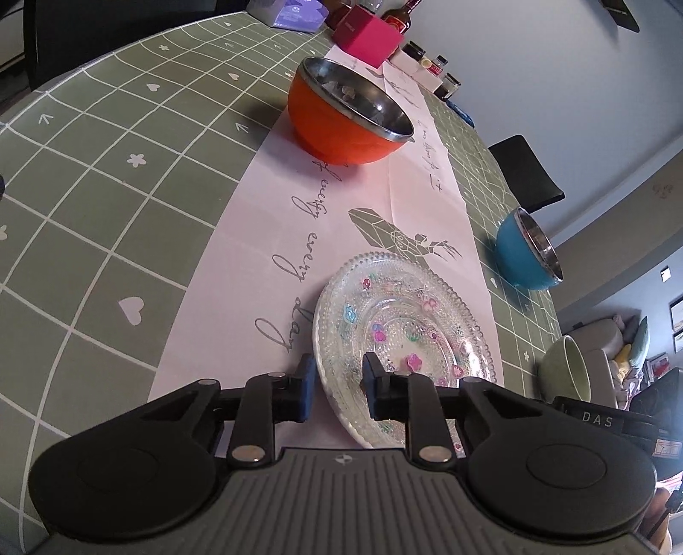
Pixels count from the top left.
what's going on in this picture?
a black gripper is held over a cloth-covered table with a clear decorated plate, some bowls and a few items at the far end.
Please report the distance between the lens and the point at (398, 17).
76.7 cm
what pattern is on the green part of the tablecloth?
a grid of white lines
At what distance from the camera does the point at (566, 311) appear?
222.2 cm
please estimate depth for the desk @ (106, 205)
14.9 cm
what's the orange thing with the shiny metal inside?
it's a bowl.
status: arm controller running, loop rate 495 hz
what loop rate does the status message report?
495 hz
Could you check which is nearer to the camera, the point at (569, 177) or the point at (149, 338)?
the point at (149, 338)
